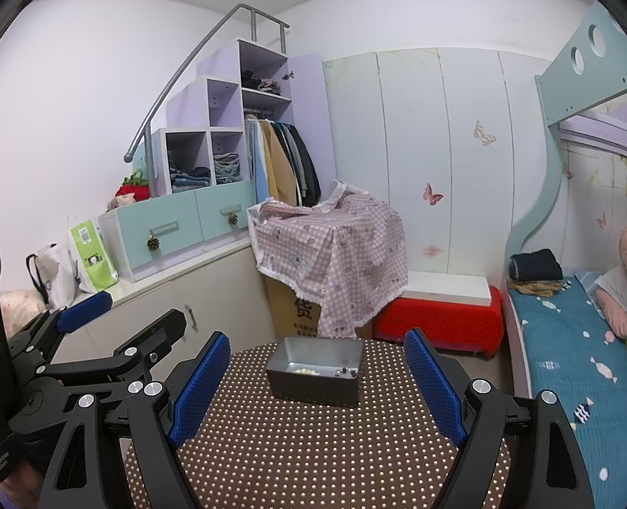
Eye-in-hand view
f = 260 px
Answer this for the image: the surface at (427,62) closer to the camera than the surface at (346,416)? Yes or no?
no
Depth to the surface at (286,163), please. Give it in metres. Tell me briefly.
The surface at (286,163) sits about 1.4 m away.
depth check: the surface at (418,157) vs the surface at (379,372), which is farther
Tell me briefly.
The farther one is the surface at (418,157).
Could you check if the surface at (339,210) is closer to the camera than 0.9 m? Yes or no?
no
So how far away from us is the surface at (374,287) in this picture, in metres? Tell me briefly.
It's roughly 1.3 m from the lens.
